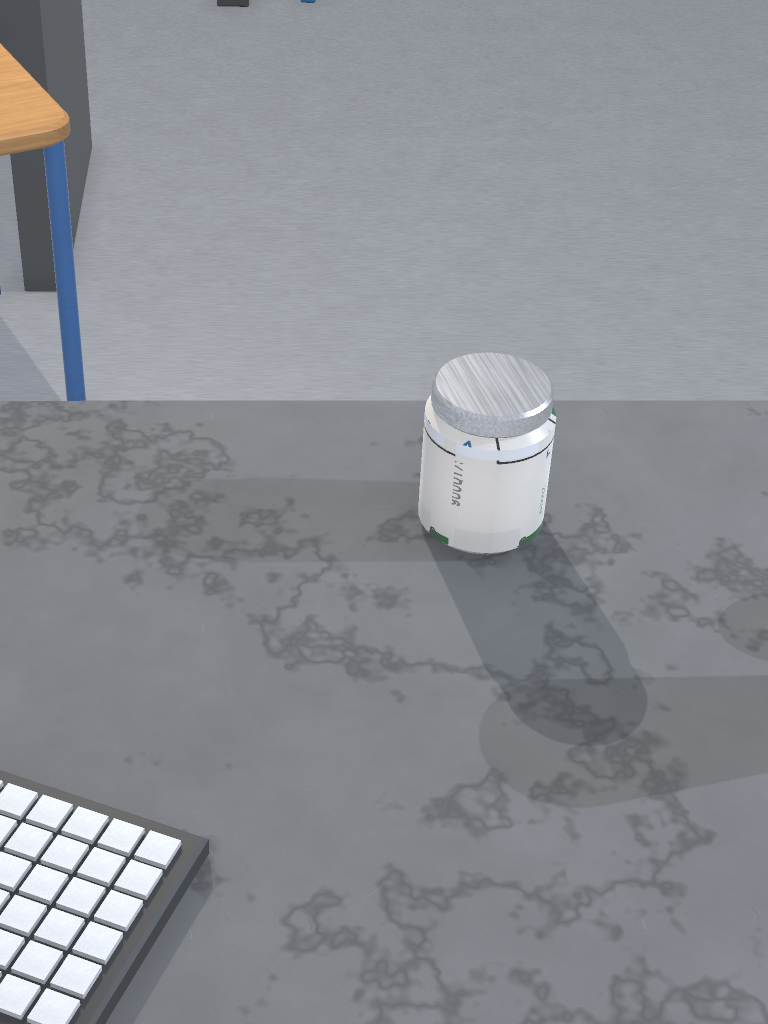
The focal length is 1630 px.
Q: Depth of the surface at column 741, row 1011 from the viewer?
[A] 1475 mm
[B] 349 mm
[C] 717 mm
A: C
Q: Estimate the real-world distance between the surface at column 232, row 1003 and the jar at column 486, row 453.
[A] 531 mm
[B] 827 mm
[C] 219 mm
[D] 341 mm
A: D
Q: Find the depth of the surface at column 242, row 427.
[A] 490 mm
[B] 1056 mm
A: B
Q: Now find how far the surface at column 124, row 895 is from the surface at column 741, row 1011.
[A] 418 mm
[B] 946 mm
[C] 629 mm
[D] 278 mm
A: D
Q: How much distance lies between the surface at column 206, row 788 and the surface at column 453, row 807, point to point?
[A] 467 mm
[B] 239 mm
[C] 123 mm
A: C
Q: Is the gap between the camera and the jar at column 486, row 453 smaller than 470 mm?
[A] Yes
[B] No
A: B
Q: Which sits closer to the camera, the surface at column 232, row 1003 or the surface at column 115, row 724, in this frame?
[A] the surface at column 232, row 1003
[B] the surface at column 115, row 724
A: A
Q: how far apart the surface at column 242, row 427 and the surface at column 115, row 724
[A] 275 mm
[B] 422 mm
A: A
